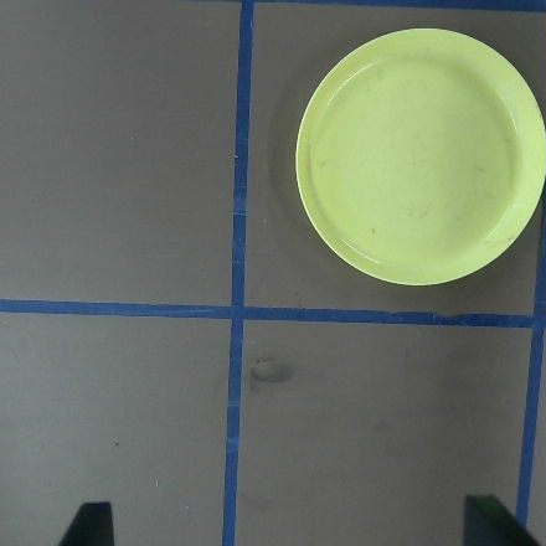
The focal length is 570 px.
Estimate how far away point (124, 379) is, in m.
0.454
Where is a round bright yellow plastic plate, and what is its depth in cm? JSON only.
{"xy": [421, 145], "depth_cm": 43.1}
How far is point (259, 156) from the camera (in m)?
0.435
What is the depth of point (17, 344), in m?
0.451
